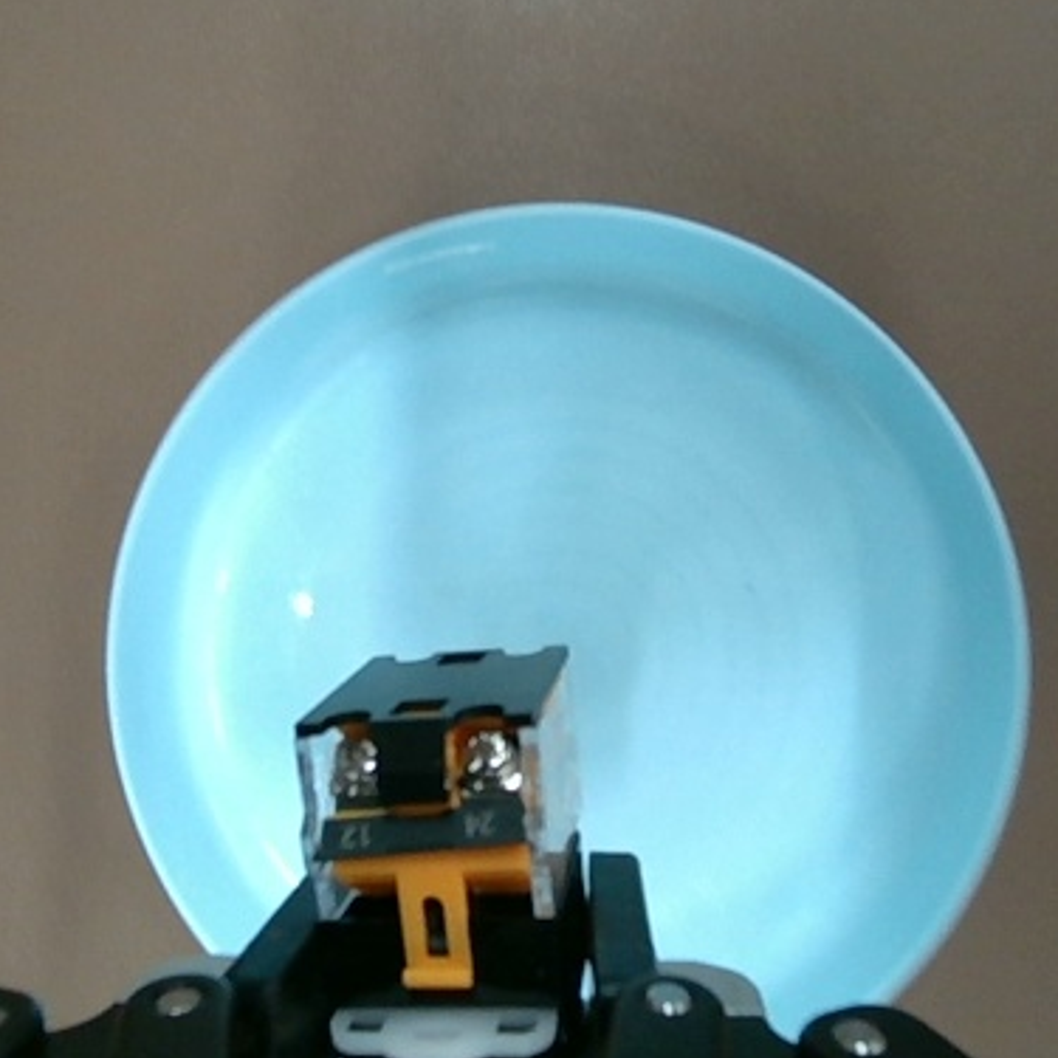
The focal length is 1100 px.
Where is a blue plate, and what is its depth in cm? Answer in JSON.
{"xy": [596, 427], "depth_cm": 23.5}
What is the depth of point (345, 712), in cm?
13.1
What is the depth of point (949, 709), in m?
0.228
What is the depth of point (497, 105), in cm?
24.3
